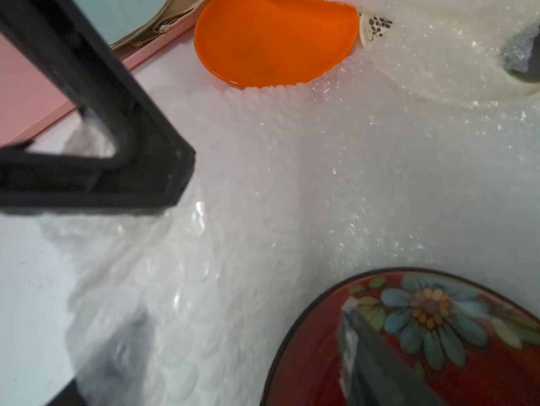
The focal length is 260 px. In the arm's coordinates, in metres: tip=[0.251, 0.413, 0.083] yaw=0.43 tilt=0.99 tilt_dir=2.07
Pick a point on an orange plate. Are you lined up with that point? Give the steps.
Orange plate: pixel (271, 37)
Where the gripper would land, going straight down: (258, 324)
Offset right in the picture ≈ 0.018 m
Offset up in the picture ≈ 0.225 m
Picture right, in the arm's axes = (cos(yaw), sin(yaw)) = (cos(0.43), sin(0.43)) = (0.909, 0.417)
Picture up, in the arm's axes = (-sin(yaw), cos(yaw)) = (-0.417, 0.909)
Move = offset right × picture right + offset up × picture up = 0.018 × (0.909, 0.417) + 0.225 × (-0.417, 0.909) = (-0.077, 0.212) m
Goal = tip + move = (0.251, 0.413) + (-0.077, 0.212) = (0.174, 0.625) m
Distance to move = √((-0.077)² + 0.212²) = 0.226 m
Lined up (within 0.02 m)? 0.226 ≥ 0.02, so no
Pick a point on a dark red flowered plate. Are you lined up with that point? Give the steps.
Dark red flowered plate: pixel (486, 355)
Where the gripper would land, going straight down: (258, 324)
Offset right in the picture ≈ 0.107 m
Offset up in the picture ≈ -0.012 m
Picture right, in the arm's axes = (cos(yaw), sin(yaw)) = (cos(0.43), sin(0.43)) = (0.909, 0.417)
Picture up, in the arm's axes = (-sin(yaw), cos(yaw)) = (-0.417, 0.909)
Move = offset right × picture right + offset up × picture up = 0.107 × (0.909, 0.417) + (-0.012) × (-0.417, 0.909) = (0.102, 0.034) m
Goal = tip + move = (0.251, 0.413) + (0.102, 0.034) = (0.353, 0.447) m
Distance to move = √(0.102² + 0.034²) = 0.108 m
Lined up (within 0.02 m)? 0.108 ≥ 0.02, so no
